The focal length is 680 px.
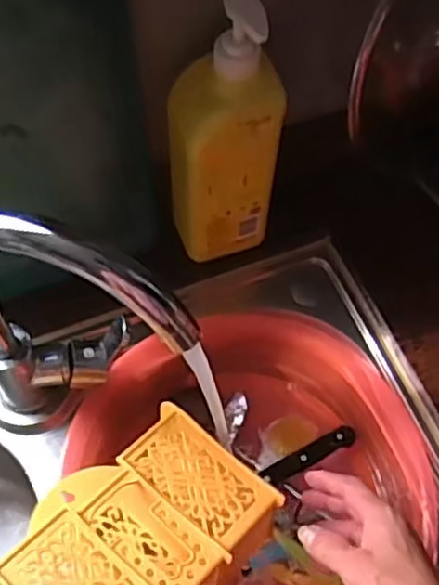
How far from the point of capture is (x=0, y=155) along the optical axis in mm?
561

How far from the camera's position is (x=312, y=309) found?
0.709 metres

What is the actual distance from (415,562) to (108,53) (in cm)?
42.7

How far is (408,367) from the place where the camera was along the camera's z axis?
0.662m

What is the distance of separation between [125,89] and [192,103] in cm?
5.7

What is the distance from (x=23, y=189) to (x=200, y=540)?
330 millimetres

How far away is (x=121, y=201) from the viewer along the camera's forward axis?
64.2cm

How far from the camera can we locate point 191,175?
23.31 inches

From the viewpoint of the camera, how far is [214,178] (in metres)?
0.598

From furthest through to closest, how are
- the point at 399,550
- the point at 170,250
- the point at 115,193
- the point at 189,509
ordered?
the point at 170,250 → the point at 115,193 → the point at 189,509 → the point at 399,550

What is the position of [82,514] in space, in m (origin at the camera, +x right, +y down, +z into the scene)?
(-0.099, 0.160, 0.480)

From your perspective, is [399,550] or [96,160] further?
[96,160]

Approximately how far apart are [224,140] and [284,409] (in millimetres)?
303

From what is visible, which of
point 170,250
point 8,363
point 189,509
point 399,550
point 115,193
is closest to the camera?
point 399,550

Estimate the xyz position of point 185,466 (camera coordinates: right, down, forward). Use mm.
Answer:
(-27, 135, 519)

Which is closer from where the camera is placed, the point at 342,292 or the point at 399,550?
the point at 399,550

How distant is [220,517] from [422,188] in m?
0.442

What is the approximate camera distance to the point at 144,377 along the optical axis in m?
0.680

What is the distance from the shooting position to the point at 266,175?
0.618m

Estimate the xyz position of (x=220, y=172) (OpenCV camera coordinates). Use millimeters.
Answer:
(1, -104, 593)

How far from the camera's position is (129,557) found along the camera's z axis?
18.39 inches

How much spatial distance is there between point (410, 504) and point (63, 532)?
32.7 cm

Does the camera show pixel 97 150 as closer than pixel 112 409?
Yes
